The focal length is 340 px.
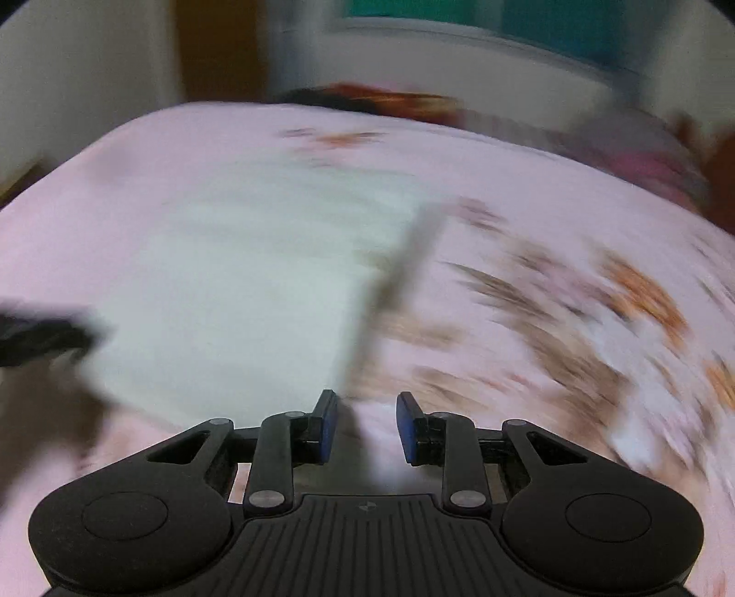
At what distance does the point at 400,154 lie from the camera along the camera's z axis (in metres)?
0.346

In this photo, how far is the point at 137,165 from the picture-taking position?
34.7cm

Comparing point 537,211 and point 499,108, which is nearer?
point 537,211

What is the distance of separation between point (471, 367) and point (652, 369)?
0.139m

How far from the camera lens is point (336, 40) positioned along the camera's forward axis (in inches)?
53.34

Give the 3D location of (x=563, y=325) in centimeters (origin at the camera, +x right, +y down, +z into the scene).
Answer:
(12.7, 0.5, 19.1)

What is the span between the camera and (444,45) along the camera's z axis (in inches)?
49.84

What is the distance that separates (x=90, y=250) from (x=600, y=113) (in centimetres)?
186.8

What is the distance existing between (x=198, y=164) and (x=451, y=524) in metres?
0.409

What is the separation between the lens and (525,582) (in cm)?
3.3

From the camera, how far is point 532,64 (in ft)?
3.905

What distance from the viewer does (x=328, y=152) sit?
343 millimetres

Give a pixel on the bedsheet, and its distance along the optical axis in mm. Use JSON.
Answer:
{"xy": [551, 321], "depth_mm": 193}

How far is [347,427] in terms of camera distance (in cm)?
14.7

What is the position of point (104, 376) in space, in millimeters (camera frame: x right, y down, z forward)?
(-150, 34, 153)

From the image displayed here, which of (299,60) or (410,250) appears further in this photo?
(299,60)

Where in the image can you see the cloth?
[239, 285]

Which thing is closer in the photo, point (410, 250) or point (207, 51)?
point (410, 250)

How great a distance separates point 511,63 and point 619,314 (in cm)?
172.0
